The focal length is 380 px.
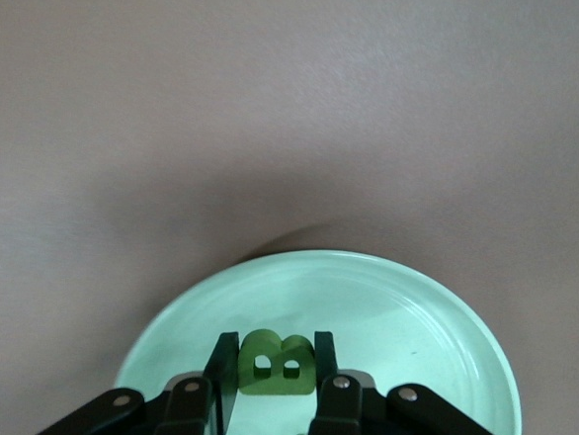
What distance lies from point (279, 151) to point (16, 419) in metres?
0.204

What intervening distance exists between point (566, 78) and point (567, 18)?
26 millimetres

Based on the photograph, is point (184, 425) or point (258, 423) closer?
point (184, 425)

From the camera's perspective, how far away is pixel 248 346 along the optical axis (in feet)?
0.498

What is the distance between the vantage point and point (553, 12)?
0.168 metres

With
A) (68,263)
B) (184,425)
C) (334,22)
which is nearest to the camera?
(184,425)

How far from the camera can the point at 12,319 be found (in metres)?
0.201

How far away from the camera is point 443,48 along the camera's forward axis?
0.172m

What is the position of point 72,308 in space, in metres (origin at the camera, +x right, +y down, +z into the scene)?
(-0.112, 0.047, 0.200)

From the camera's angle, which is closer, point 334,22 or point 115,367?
point 334,22

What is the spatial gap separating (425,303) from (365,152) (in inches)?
3.09

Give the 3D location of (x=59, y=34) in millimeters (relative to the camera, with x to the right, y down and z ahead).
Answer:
(-104, -83, 174)

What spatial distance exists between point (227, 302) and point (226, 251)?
2.5 cm

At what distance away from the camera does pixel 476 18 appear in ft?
0.554

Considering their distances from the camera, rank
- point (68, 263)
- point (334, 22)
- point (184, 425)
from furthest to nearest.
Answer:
1. point (68, 263)
2. point (334, 22)
3. point (184, 425)

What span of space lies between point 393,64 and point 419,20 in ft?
0.073

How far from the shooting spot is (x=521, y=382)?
0.205 meters

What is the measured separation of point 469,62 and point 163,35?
14.1cm

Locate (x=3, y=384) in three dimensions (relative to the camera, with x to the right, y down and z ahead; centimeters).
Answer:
(-15.3, 8.9, 20.9)

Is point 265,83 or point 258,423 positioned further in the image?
point 258,423

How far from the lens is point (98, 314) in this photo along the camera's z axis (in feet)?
0.657

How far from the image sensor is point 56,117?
18.1 cm

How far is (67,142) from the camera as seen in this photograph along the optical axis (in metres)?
0.183
